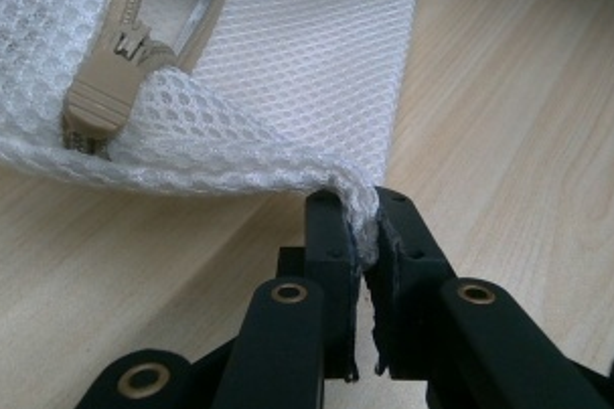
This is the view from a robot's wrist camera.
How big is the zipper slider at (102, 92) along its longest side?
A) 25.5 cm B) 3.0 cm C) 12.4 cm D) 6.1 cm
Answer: B)
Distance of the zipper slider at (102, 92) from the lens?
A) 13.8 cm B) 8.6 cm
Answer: B)
